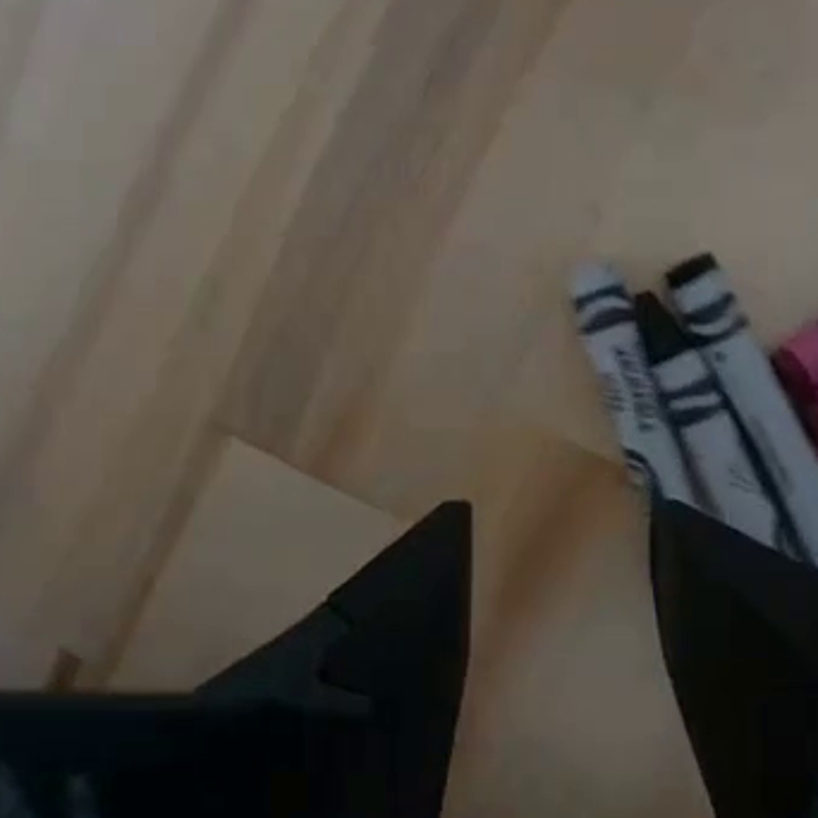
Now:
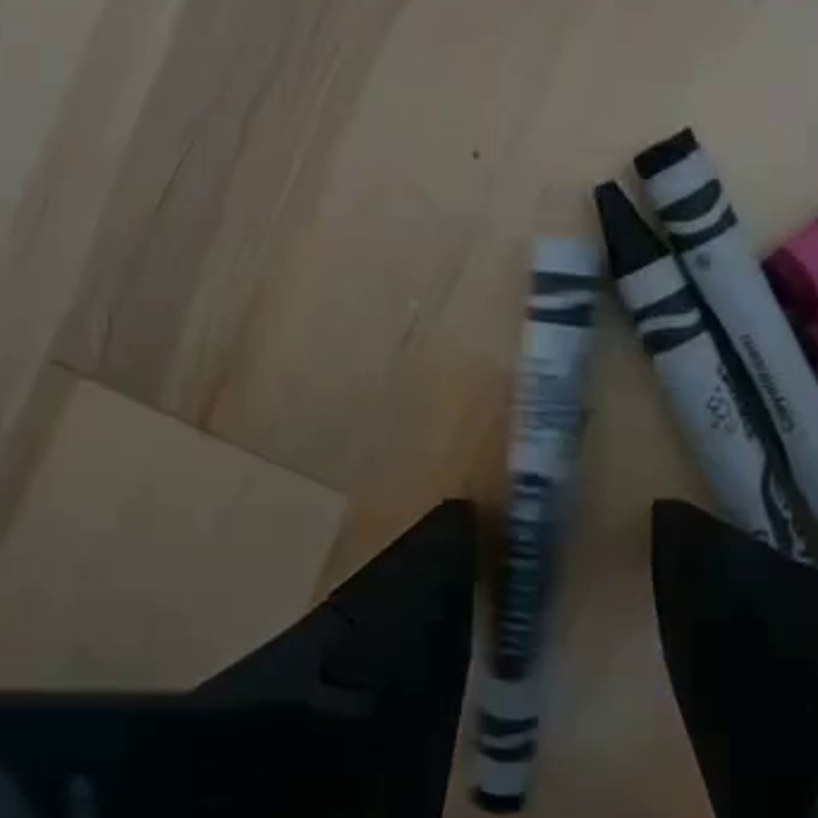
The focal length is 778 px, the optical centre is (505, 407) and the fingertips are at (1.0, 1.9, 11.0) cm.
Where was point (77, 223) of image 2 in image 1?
[237, 317]
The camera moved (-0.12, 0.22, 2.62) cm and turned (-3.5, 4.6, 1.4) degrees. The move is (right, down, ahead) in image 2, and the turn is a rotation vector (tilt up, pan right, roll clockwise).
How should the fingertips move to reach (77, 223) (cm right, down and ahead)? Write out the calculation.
In image 1: (237, 317)
Lens distortion: small
With the camera's turn undone = (237, 317) rotated by (3.5, -4.6, -1.4) degrees = (159, 272)
Parallax in x = 159 - 77 = 82 px
Pixels from centre = 159 - 505 = -346 px
Depth = (focal length × move right - pixels from centre × move ahead) / parallax = (778 × (-0.12) - (-346) × 2.62) / 82 = (-93.36 - (-906.52)) / 82 = 813.16 / 82 = 9.9 cm
Right of the camera = (x - centre x) × depth / focal length = (77 - 505) × 9.9 / 778 = -5.4 cm
Down from the camera = (y - centre y) × depth / focal length = (223 - 407) × 9.9 / 778 = -2.3 cm
From the fingertips = (right, down, depth) - fingertips = (-5.4, -2.3, 9.9) - (1.0, 1.9, 11.0) = (-6.4, -4.2, -1.1) cm
Between the fingers? no
